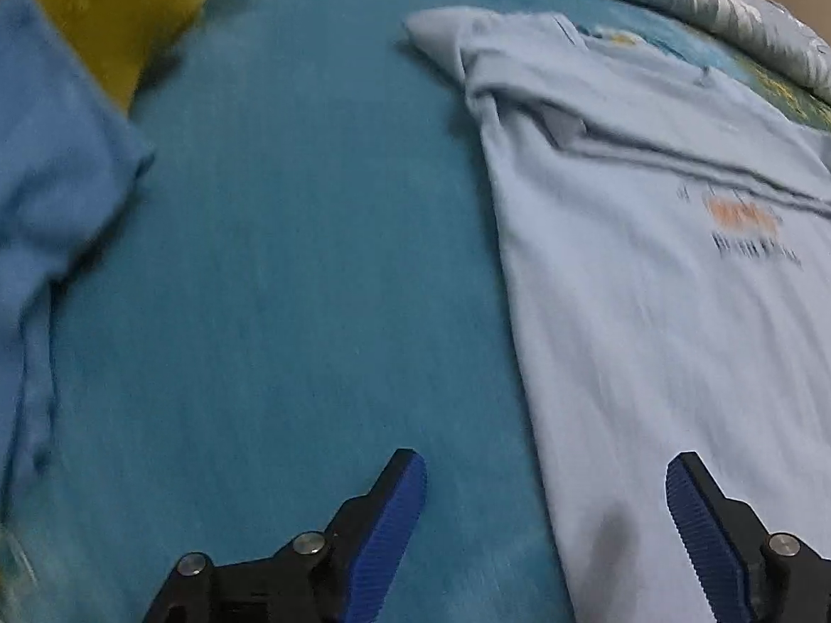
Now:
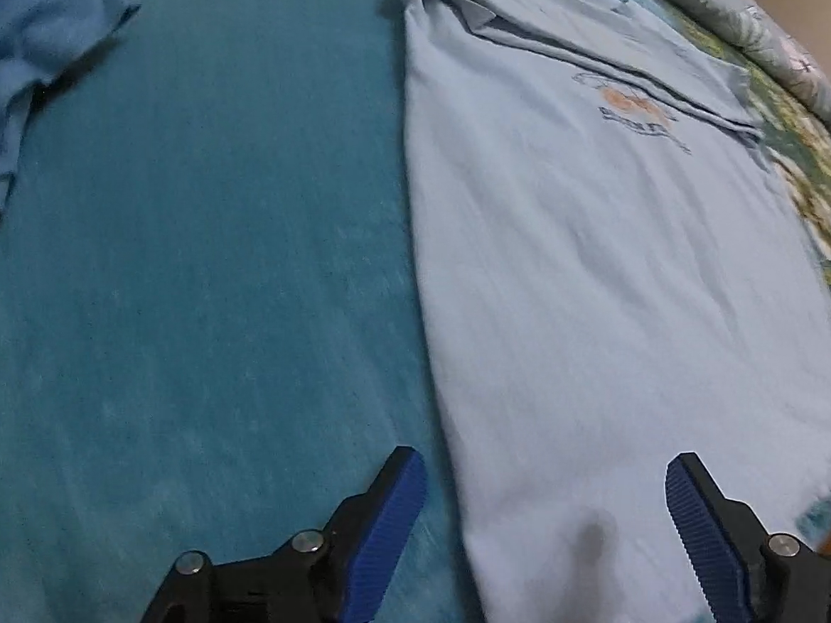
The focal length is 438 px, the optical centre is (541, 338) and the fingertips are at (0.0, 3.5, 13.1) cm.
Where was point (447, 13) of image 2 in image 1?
[529, 128]
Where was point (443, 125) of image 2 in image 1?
[550, 305]
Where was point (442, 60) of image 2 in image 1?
[534, 199]
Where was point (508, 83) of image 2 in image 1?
[611, 218]
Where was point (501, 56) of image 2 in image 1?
[598, 179]
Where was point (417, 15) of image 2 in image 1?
[496, 137]
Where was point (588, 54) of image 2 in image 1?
[687, 155]
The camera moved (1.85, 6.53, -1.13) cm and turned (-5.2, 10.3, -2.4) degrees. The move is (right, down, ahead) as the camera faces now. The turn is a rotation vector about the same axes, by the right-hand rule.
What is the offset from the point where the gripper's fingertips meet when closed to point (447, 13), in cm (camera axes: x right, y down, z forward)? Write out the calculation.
Same point in image 1: (529, 128)
Lens distortion: too large to triangulate
Depth ≈ 20.0 cm
Right of the camera ≈ -5.5 cm
Down from the camera ≈ -19.1 cm
Offset = (right, down, depth) - fingertips = (-5.5, -19.1, 20.0) - (0.0, 3.5, 13.1) = (-5.5, -22.6, 6.9) cm
If I closed now, would that point be between the fingertips? no
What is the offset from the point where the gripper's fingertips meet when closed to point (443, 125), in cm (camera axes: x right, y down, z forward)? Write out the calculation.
Same point in image 1: (550, 305)
Lens distortion: too large to triangulate
Depth ≈ 16.7 cm
Right of the camera ≈ -4.2 cm
Down from the camera ≈ -9.1 cm
Offset = (right, down, depth) - fingertips = (-4.2, -9.1, 16.7) - (0.0, 3.5, 13.1) = (-4.2, -12.6, 3.6) cm
If I closed now, would that point be between the fingertips? no
